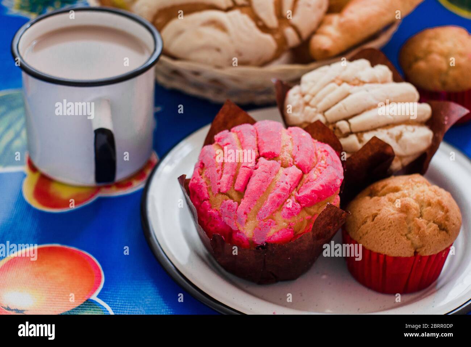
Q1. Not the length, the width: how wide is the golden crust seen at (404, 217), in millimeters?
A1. around 60 millimeters

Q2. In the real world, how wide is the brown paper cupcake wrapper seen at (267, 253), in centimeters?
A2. around 9.7 centimeters

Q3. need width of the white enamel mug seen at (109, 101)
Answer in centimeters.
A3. around 7.5 centimeters

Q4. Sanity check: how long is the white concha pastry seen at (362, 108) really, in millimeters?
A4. around 86 millimeters

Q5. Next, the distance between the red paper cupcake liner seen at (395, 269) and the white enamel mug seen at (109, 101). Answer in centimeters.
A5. around 18.7 centimeters

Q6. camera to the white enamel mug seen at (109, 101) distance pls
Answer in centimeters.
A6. around 49.4 centimeters

